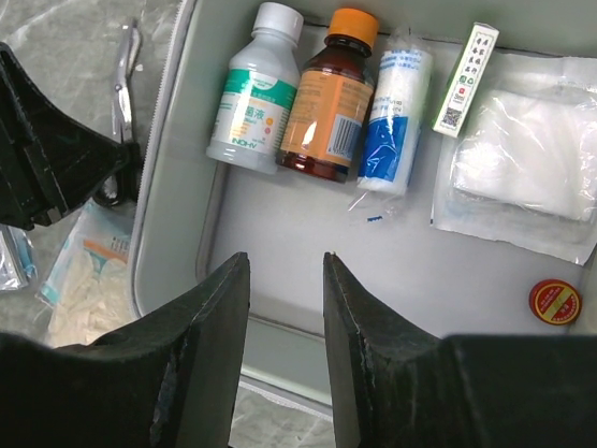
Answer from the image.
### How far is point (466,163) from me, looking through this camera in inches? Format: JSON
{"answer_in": 9.5}

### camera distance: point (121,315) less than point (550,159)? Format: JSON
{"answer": false}

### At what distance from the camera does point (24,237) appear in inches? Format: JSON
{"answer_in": 13.8}

